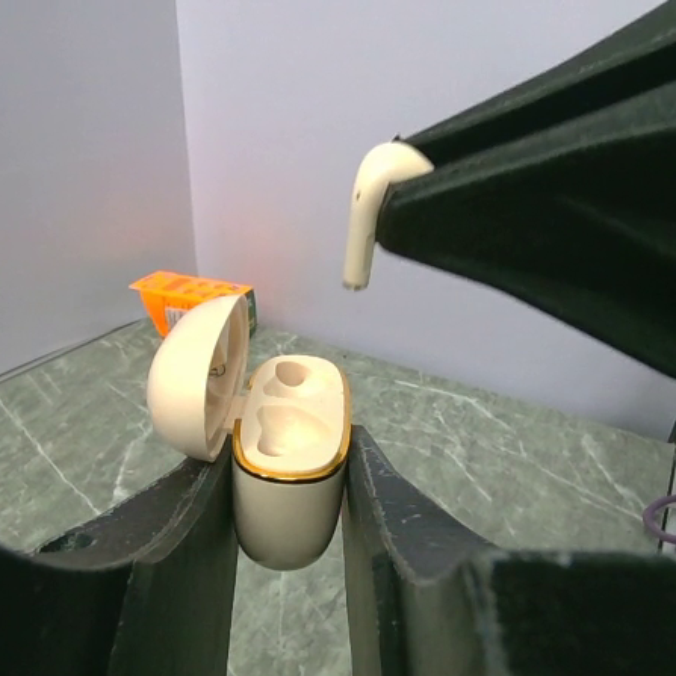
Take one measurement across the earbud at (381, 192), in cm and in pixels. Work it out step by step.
Real span ≈ 2.7 cm
Edges: (345, 257), (408, 145)
Apparent span = √((408 - 345)² + (257 - 145)²) = 129 px
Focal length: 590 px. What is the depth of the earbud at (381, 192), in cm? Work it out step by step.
Distance from the camera = focal length · real span / apparent span = 590 · 2.7 / 129 = 12.3 cm
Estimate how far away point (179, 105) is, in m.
0.840
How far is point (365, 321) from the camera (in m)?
0.830
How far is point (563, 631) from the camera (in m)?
0.031
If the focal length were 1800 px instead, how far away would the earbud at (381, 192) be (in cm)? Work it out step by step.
Distance from the camera = focal length · real span / apparent span = 1800 · 2.7 / 129 = 37.7 cm
